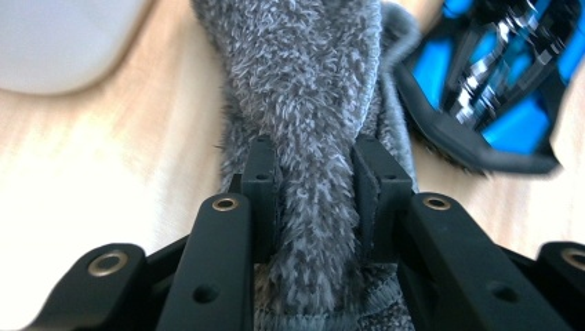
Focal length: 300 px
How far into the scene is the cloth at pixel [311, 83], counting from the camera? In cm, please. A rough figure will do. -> The depth is 10 cm.
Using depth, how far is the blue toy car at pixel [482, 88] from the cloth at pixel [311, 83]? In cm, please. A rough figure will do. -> About 7 cm apart.
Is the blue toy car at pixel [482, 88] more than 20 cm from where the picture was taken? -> no
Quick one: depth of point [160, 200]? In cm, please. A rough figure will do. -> I'd estimate 13 cm.
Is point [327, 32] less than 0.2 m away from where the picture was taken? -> yes
